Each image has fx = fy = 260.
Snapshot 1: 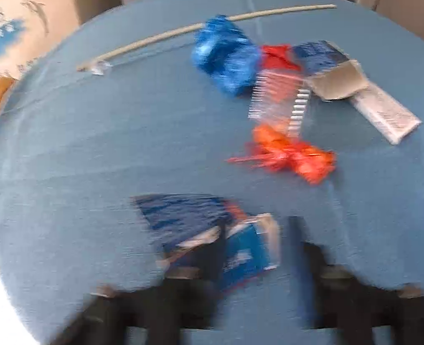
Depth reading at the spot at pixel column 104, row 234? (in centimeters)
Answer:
19.7cm
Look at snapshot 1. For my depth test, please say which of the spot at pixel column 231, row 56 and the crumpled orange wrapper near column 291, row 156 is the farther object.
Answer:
The spot at pixel column 231, row 56
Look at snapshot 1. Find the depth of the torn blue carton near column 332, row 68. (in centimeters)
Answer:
22.5cm
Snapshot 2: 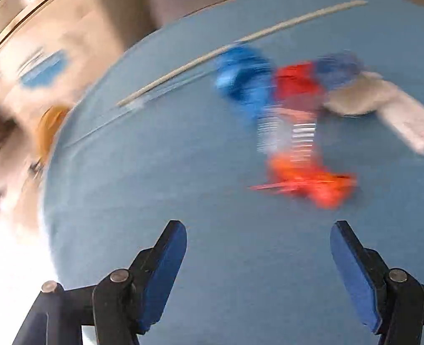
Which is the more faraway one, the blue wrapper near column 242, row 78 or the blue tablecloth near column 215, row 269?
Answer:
The blue wrapper
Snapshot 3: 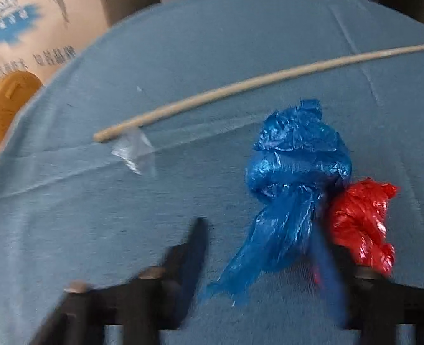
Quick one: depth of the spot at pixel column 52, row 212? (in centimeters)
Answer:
19.8cm
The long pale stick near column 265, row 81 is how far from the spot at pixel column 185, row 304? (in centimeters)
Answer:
23.5cm
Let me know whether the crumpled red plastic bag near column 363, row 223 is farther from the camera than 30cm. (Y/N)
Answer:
N
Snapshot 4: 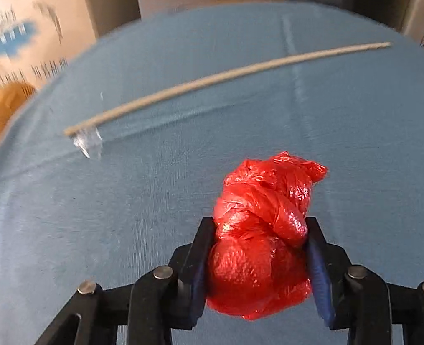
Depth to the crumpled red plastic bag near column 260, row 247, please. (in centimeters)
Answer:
9.2cm
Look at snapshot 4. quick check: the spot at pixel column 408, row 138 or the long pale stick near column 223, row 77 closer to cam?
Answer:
The spot at pixel column 408, row 138
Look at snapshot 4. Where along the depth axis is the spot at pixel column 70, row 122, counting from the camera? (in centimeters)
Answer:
30.4cm
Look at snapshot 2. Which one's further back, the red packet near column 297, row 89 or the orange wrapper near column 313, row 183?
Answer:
The red packet
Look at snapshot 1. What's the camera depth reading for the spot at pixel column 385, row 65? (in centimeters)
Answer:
31.7cm
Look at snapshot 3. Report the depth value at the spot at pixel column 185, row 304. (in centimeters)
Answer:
7.8cm
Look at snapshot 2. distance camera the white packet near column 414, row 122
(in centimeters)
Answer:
20.6cm
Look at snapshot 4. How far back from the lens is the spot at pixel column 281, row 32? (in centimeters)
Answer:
38.9cm
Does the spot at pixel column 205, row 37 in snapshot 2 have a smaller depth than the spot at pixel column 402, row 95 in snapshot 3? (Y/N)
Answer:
N
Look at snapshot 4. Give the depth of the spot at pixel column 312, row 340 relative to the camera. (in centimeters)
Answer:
14.7cm
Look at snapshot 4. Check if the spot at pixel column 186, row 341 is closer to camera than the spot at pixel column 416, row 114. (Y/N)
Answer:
Y
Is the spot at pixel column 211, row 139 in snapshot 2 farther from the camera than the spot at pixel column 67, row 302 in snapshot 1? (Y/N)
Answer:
Y
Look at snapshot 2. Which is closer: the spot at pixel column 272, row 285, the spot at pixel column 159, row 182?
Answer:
The spot at pixel column 272, row 285
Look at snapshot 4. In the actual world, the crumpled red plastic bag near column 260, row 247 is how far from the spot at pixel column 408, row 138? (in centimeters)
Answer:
26.8cm
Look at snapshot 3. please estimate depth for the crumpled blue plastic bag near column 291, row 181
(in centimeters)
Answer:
14.1cm
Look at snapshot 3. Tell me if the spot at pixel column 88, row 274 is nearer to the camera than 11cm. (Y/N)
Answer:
N
